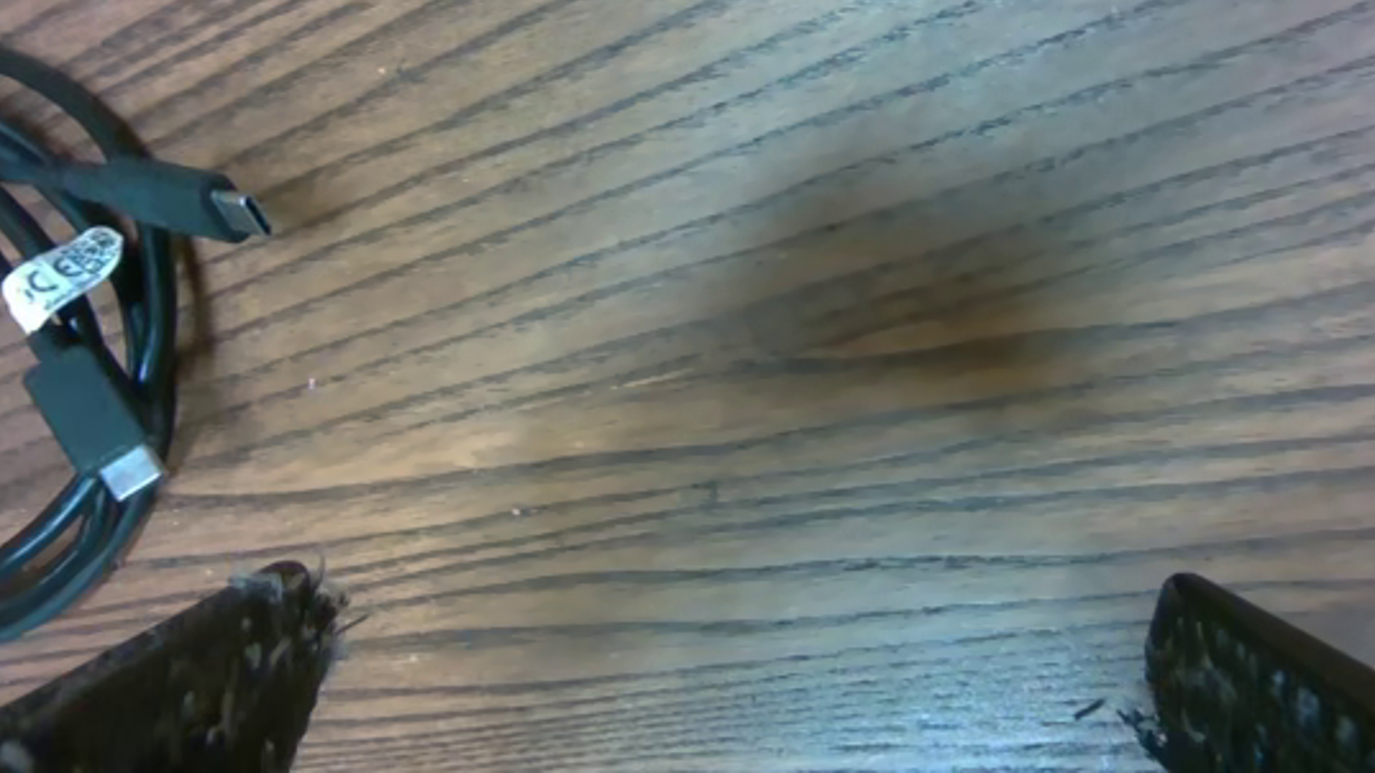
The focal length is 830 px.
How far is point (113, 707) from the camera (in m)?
0.06
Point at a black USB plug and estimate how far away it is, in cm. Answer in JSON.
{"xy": [78, 392], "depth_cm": 14.7}
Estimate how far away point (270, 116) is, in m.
0.15
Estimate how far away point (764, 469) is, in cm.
14.0
